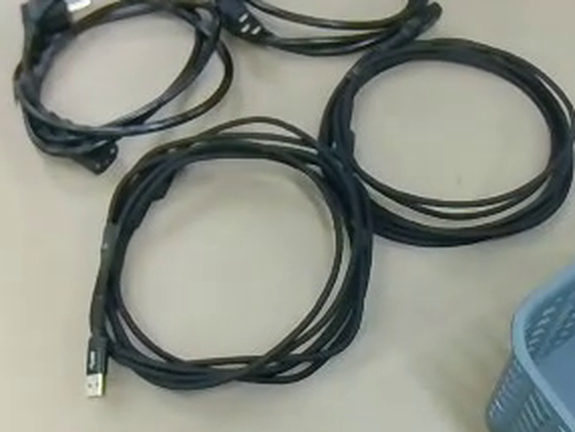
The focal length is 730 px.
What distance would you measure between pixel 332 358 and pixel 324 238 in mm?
77

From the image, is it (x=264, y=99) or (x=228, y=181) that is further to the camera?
(x=264, y=99)

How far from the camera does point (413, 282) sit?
423 mm

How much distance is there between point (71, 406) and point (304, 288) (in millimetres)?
154

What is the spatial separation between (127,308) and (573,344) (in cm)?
26.5

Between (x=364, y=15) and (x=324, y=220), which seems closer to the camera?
(x=324, y=220)

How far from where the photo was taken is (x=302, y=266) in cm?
43.2

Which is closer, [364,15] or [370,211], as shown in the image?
[370,211]

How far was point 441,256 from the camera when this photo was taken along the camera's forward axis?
429mm

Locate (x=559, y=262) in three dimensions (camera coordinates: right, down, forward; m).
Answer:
(0.166, 0.026, 0.423)

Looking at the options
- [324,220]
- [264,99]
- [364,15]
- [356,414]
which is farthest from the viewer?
[364,15]

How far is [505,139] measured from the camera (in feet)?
1.533

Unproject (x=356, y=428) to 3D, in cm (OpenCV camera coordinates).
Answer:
(3.7, 11.6, 38.3)

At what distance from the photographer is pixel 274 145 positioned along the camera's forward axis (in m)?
0.444

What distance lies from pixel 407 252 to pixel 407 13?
0.188 m

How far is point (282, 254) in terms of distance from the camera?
437mm

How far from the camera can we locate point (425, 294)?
1.373 ft

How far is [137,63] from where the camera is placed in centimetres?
51.8

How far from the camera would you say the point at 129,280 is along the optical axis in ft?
1.430

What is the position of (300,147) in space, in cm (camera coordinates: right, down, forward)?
(0.7, -4.2, 44.5)

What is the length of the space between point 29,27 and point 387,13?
267mm

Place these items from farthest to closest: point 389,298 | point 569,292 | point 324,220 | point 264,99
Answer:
point 264,99
point 324,220
point 389,298
point 569,292

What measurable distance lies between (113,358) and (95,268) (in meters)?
0.065
